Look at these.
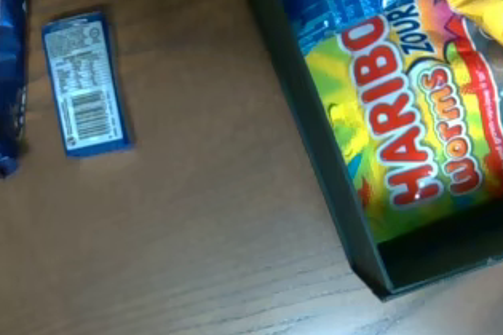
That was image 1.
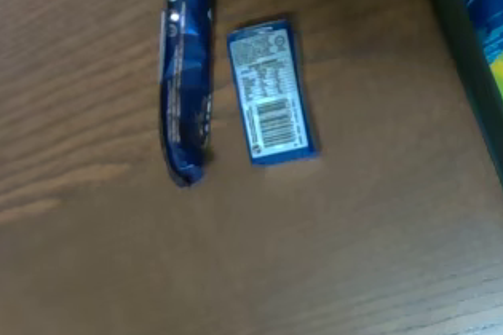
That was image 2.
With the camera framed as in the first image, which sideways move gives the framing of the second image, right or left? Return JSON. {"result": "left"}
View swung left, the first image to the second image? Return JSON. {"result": "yes"}
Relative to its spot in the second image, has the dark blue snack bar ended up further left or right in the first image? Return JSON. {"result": "left"}
